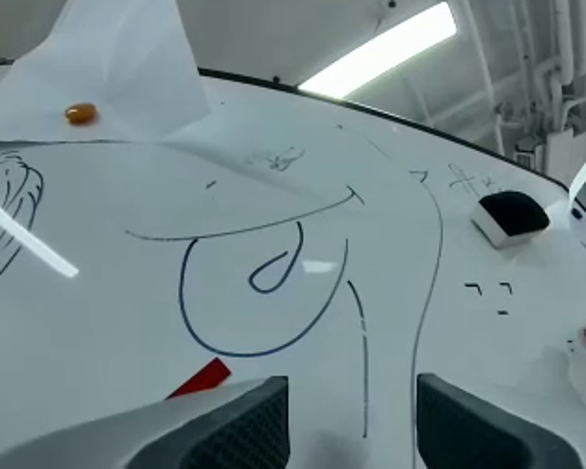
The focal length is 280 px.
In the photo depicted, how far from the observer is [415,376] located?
5.30 inches

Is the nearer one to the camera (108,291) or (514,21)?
(108,291)

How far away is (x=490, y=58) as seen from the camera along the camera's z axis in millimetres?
1798

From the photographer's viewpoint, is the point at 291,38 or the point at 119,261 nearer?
the point at 119,261

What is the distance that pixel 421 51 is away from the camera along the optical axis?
121.6cm

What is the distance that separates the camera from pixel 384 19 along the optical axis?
1.727 meters

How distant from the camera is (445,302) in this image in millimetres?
176

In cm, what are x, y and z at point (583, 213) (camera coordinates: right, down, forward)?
(65.2, -5.5, 43.2)

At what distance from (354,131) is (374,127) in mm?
50

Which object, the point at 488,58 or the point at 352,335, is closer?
the point at 352,335

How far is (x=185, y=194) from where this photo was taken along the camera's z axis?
19.7 centimetres

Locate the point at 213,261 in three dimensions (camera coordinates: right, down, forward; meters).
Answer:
(-0.046, 0.015, 0.163)

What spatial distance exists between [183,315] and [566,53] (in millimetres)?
2361

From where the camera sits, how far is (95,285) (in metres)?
0.137

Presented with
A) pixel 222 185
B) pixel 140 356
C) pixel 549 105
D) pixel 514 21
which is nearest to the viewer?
pixel 140 356

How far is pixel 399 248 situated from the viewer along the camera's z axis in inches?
8.06

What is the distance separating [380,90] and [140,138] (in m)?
2.200

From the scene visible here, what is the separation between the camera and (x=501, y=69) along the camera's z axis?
1.839 metres

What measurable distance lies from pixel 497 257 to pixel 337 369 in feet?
0.676

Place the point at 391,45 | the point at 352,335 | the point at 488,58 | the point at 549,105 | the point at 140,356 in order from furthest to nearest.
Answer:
1. the point at 488,58
2. the point at 549,105
3. the point at 391,45
4. the point at 352,335
5. the point at 140,356

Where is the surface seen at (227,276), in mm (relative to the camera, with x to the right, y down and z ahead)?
(-37, 23, 159)

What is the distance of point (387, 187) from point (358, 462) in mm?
231

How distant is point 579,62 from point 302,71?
2.076 metres
